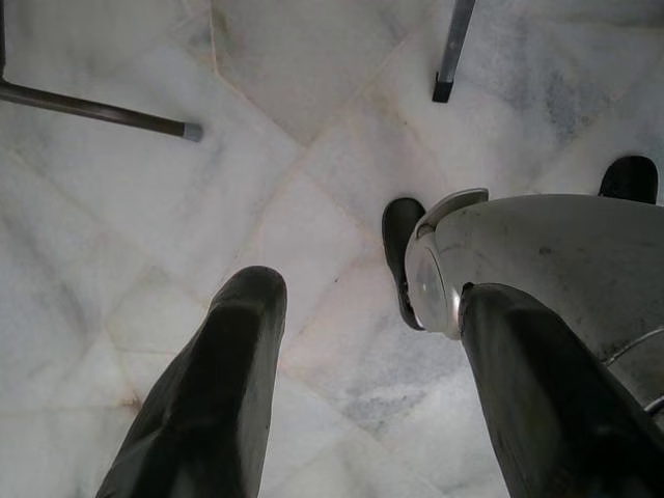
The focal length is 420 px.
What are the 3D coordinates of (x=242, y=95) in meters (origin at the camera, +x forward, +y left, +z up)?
(0.602, 0.140, 0.224)

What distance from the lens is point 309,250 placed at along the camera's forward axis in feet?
2.085

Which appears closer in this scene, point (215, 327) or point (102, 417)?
point (215, 327)

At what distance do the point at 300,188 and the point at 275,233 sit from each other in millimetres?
79

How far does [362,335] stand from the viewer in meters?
0.652

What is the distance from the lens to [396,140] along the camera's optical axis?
0.598 meters

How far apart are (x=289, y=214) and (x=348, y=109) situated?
17.2cm

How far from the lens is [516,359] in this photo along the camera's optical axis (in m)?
0.073

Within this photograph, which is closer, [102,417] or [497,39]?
[497,39]

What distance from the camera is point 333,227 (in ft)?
2.051

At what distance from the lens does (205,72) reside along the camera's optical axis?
0.600m

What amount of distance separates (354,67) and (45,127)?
1.558 feet

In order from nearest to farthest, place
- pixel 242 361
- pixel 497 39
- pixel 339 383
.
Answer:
pixel 242 361 < pixel 497 39 < pixel 339 383

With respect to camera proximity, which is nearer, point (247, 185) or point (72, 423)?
point (247, 185)

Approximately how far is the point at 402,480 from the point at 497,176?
507 mm

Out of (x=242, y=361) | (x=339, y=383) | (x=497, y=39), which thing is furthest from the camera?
(x=339, y=383)

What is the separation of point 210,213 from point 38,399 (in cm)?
45.8

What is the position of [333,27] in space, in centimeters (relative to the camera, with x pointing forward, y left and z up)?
(57.9, 0.8, 31.1)

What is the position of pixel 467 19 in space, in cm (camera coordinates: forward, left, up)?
(49.1, -15.0, 27.3)

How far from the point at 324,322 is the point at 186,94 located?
0.395m

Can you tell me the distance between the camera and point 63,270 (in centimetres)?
67.2

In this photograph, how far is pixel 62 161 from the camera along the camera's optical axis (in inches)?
25.16

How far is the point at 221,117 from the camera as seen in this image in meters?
0.609
